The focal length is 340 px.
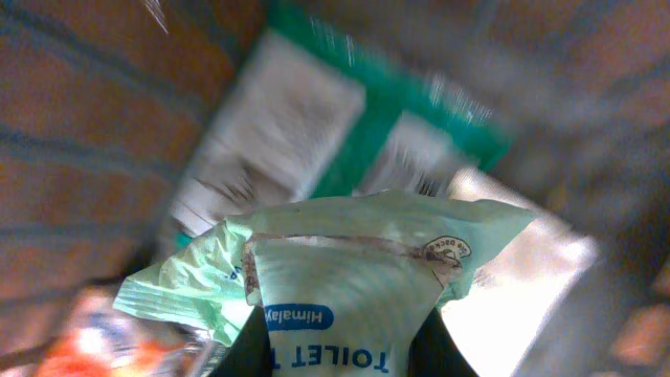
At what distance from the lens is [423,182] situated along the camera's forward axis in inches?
6.59

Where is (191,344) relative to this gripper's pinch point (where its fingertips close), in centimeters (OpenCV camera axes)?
(-7.6, 4.8, 8.4)

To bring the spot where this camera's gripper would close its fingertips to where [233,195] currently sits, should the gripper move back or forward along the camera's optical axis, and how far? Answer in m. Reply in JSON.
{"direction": "forward", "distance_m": 0.082}

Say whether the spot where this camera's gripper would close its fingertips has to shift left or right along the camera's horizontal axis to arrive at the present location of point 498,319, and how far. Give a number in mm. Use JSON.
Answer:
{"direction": "right", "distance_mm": 81}

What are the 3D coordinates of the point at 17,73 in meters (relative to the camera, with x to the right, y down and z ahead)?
(-0.092, -0.033, 0.097)

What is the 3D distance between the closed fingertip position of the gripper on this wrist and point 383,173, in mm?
89

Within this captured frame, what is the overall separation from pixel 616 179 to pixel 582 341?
0.081 meters

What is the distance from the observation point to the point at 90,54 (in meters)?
0.111

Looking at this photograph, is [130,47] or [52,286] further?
[52,286]

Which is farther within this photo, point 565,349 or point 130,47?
point 565,349

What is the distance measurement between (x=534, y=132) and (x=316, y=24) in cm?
12.1

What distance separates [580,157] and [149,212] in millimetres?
217

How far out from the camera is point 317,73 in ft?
0.562

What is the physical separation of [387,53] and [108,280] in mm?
184

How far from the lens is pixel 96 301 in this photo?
0.545 feet

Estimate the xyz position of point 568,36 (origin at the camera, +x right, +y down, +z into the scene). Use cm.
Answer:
(9.9, -6.5, 14.2)

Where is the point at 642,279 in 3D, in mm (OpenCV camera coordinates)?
(145, 42, 159)

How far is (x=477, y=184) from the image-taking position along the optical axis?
0.164m

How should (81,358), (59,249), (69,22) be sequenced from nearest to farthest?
(69,22), (59,249), (81,358)

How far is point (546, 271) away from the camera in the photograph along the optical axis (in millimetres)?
162

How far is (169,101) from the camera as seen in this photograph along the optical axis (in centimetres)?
14.8

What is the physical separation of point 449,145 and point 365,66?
57 millimetres

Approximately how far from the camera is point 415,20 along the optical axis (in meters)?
0.169

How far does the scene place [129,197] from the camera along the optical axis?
0.515 ft

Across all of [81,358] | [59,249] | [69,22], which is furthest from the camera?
[81,358]

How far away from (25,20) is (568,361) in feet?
0.826
